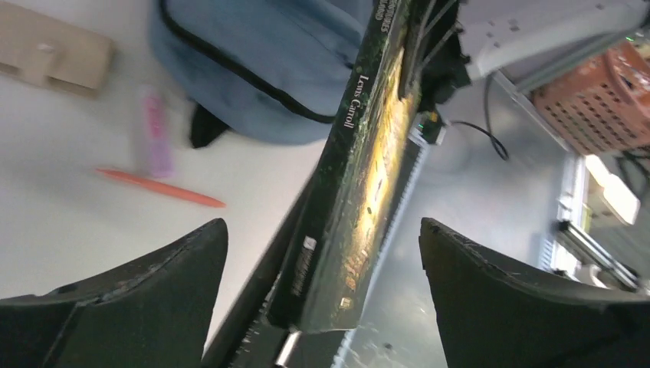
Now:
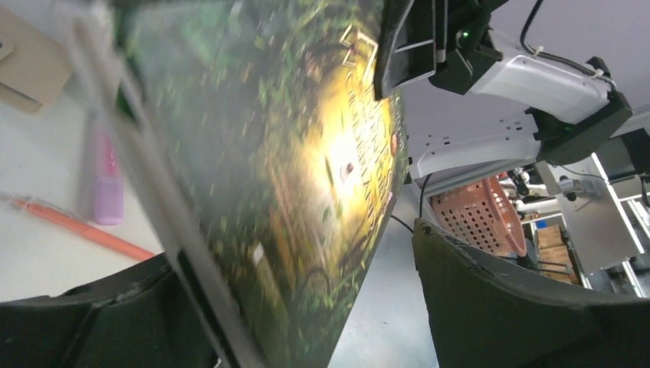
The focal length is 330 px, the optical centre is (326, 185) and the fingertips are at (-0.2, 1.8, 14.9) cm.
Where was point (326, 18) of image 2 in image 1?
out of view
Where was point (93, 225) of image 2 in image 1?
[152, 179]
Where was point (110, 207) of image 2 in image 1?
[160, 163]
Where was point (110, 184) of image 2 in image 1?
[157, 144]
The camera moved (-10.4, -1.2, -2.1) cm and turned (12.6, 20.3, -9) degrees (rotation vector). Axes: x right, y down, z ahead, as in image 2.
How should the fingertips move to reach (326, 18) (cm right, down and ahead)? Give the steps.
Same point in image 1: out of view, so can't triangulate
Depth ≈ 13.2 cm
Right of the camera = (x - centre x) * depth / focal length = (326 - 326) * 13.2 / 330 = 0.0 cm
Down from the camera = (y - centre y) * depth / focal length = (18 - 185) * 13.2 / 330 = -6.7 cm
From the fingertips = (right, down, depth) - fingertips = (0.0, -6.7, 13.2) - (-0.2, 1.8, 14.9) = (0.2, -8.5, -1.7) cm
Would closing now pinch that exact spot? no
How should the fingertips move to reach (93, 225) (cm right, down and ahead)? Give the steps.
Same point in image 1: (152, 179)
Lens distortion: small
Without the rotation = (152, 179) rotated by (-12.6, -20.3, 9) degrees = (-48, 215)
Parallax in x = -48 - 93 = -141 px
Pixels from centre = -48 - 326 = -374 px
Depth = (focal length * move right - pixels from centre * move ahead) / parallax = (330 * (-10.4) - (-374) * (-2.1)) / (-141) = (-3432 - 785.4) / (-141) = -4217.4 / (-141) = 29.9 cm
Right of the camera ≈ -21.3 cm
Down from the camera ≈ 3.7 cm
From the fingertips = (right, down, depth) - fingertips = (-21.3, 3.7, 29.9) - (-0.2, 1.8, 14.9) = (-21.1, 1.9, 15.0) cm
Would closing now pinch that exact spot? no
